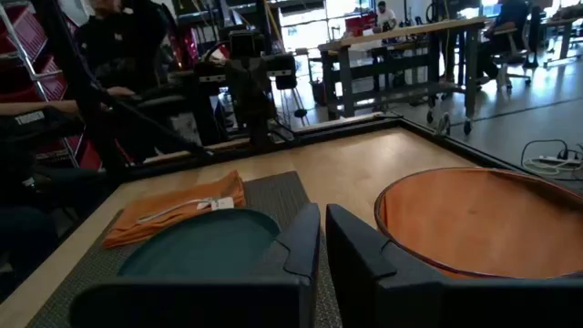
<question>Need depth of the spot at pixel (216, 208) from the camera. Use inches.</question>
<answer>About 19.1 inches</answer>
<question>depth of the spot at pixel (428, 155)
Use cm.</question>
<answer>About 60.9 centimetres</answer>
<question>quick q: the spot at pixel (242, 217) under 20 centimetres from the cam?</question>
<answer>No</answer>
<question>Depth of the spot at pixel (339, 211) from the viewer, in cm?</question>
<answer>About 9.5 centimetres</answer>
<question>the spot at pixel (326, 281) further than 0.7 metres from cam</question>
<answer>No</answer>
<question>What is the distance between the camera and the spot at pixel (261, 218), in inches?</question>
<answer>About 16.6 inches</answer>
